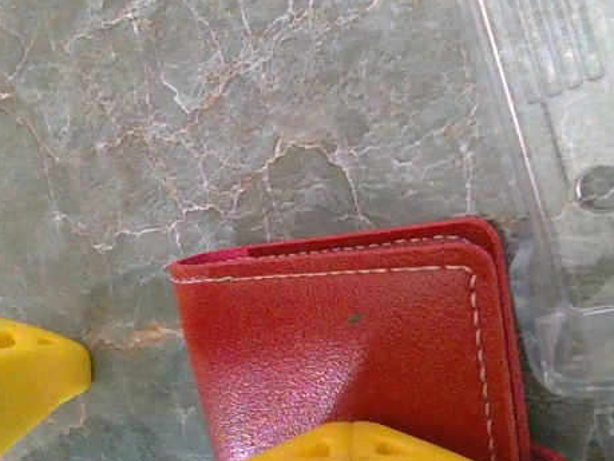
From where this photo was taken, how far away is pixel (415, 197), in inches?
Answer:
3.7 in.
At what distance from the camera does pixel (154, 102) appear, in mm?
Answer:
139 mm.
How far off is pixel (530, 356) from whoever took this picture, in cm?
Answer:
8.5 cm.
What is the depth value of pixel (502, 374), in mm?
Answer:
79 mm.
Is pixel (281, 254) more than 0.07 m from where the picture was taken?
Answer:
Yes.
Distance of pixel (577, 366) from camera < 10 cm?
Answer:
Yes.
